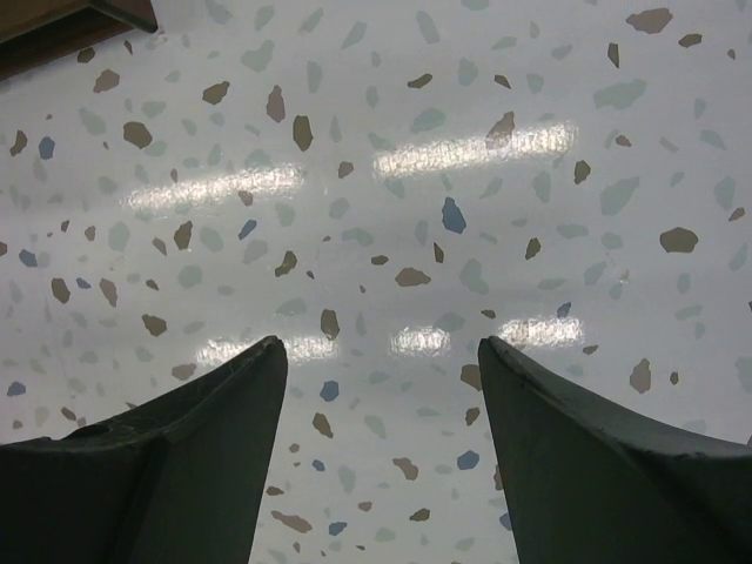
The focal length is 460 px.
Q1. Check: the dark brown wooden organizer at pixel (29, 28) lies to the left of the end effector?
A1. yes

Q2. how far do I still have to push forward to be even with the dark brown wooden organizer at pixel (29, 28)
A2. Roughly 0.191 m ahead of the tips.

